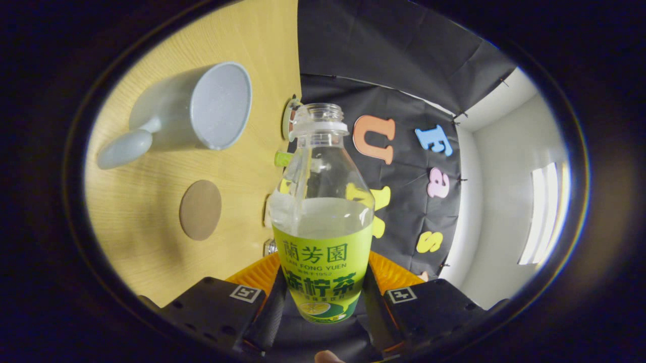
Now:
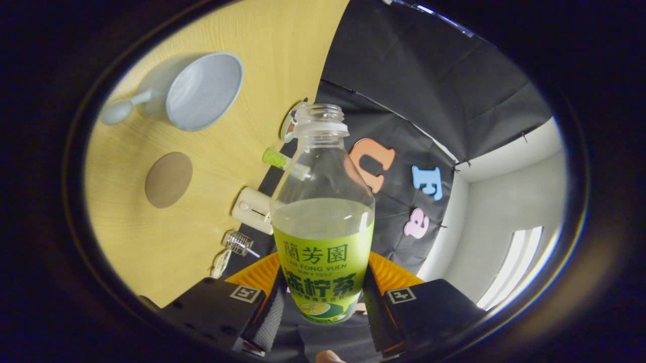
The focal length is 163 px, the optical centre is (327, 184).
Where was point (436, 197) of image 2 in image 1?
[447, 153]
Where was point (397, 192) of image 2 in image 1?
[409, 158]
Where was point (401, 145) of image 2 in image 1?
[398, 113]
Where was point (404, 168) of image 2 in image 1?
[407, 133]
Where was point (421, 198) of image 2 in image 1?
[433, 157]
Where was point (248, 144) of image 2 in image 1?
[259, 153]
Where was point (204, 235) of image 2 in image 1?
[249, 251]
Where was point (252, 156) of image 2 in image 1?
[266, 163]
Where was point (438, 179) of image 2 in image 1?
[443, 135]
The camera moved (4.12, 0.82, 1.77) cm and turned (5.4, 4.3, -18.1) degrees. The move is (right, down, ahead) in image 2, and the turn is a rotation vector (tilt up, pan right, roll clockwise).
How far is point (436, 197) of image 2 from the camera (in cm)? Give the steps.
Same point in image 1: (447, 153)
Lens distortion: too large to triangulate
Estimated depth ≈ 108.4 cm
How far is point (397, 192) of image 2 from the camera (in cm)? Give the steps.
Same point in image 1: (409, 158)
Lens distortion: too large to triangulate
Estimated depth ≈ 98.2 cm
